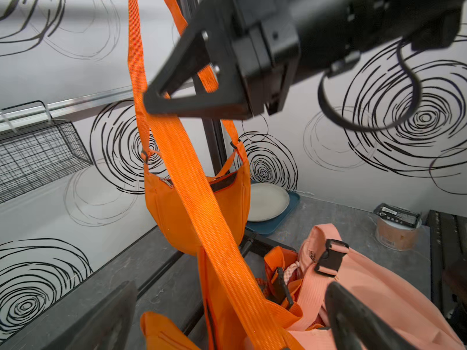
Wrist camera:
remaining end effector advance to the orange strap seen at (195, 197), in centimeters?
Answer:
6.8 centimeters.
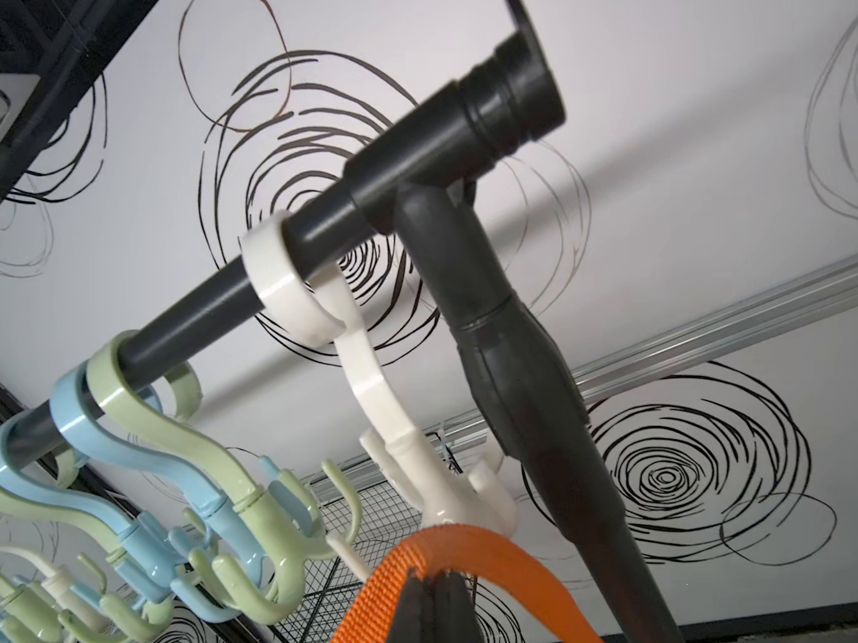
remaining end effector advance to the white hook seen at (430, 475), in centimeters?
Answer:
6.0 centimeters.
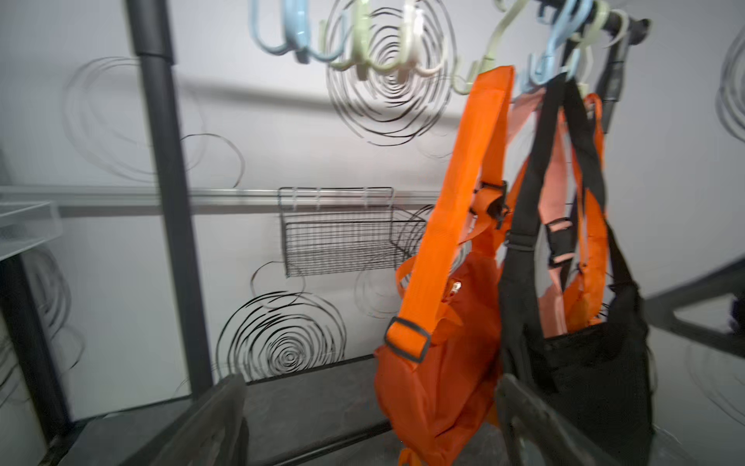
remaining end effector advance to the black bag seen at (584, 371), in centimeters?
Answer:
16.1 centimeters.
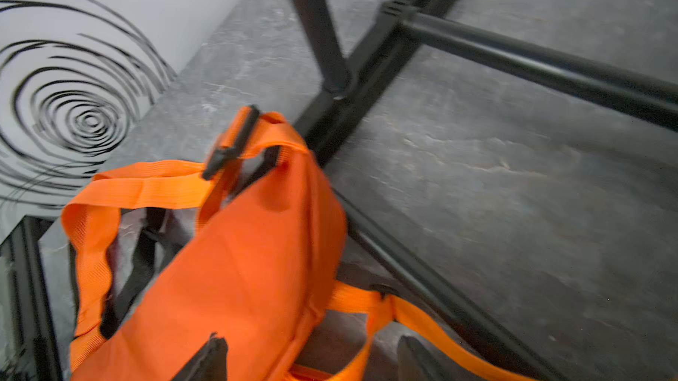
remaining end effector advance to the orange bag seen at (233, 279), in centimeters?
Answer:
5.2 centimeters.
